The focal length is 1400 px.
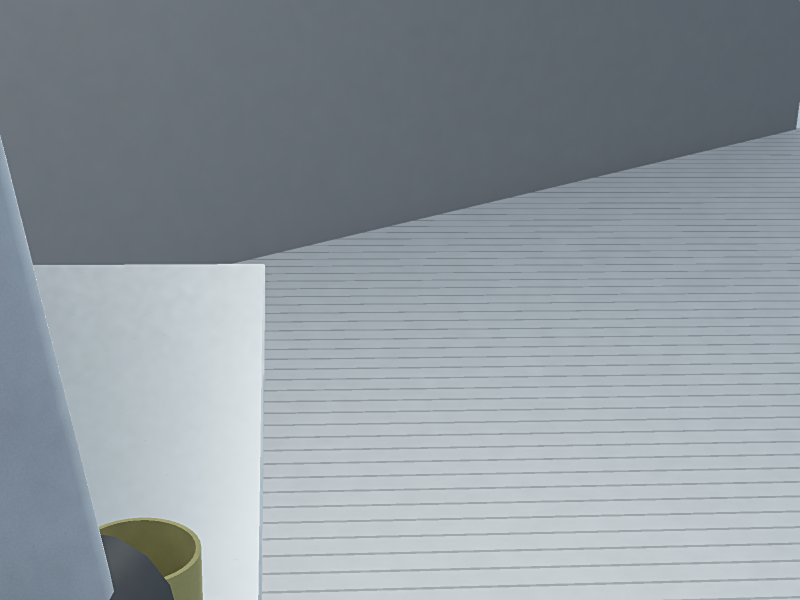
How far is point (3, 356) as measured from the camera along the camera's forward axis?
1.764ft

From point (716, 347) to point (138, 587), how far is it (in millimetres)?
2901

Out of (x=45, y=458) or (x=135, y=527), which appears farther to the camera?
(x=135, y=527)

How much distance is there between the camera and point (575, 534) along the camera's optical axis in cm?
255.1

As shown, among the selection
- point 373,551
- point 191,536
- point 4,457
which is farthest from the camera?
point 373,551

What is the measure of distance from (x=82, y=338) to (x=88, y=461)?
24.4 cm

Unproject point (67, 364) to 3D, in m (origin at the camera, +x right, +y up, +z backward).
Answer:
(-0.295, -0.057, -1.243)

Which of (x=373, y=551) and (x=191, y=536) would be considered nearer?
(x=191, y=536)

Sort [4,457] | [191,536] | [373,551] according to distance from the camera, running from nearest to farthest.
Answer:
[4,457], [191,536], [373,551]

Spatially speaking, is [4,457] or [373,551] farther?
[373,551]

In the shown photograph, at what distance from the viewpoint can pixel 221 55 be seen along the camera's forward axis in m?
3.610

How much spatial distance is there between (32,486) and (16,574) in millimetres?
38

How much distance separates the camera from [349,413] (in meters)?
2.990

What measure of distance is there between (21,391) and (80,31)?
2.936 meters

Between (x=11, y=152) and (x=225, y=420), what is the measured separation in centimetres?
234.4

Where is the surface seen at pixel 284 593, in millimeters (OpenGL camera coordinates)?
(-194, -492, -2349)

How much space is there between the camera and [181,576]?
0.781 meters

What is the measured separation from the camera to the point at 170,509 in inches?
39.86

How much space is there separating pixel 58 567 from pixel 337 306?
299.6 centimetres

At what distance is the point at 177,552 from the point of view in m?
0.834

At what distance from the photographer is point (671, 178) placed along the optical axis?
4.718 m

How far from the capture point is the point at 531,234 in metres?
4.132

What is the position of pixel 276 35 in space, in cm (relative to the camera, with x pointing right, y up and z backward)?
(-32.6, 69.9, -370.2)
